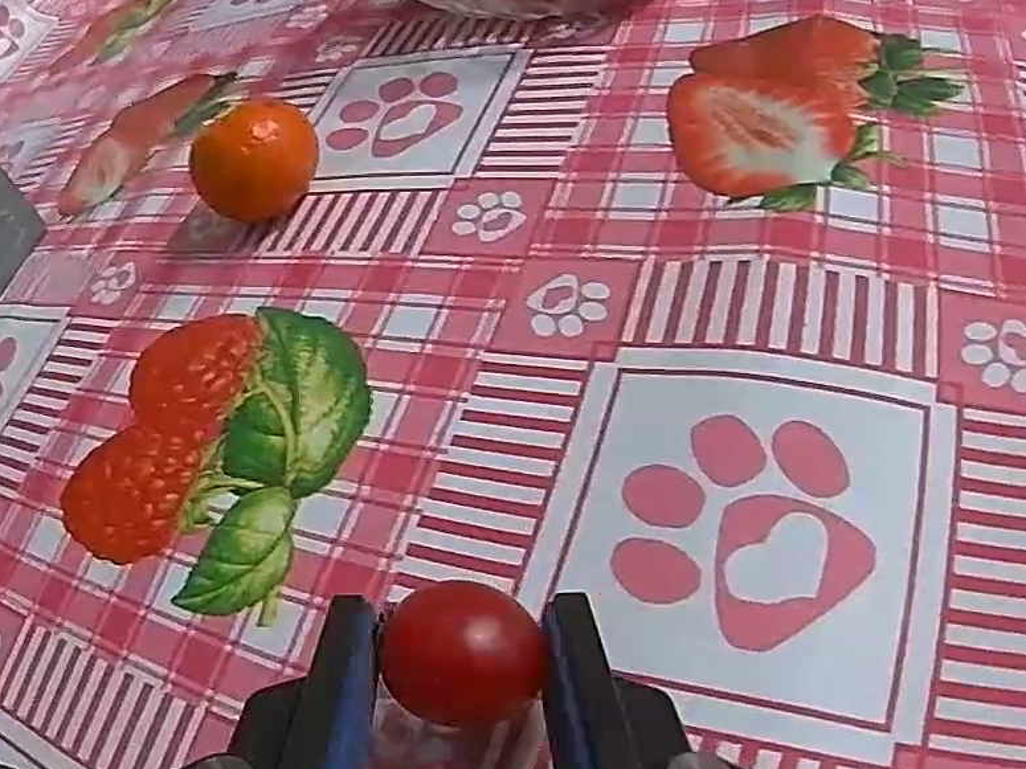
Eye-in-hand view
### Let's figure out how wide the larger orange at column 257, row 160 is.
That'd be about 3.8 cm.

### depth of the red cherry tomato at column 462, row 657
Roughly 10.9 cm from the viewpoint.

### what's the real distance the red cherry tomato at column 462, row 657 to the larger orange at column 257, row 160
16.1 cm or so.

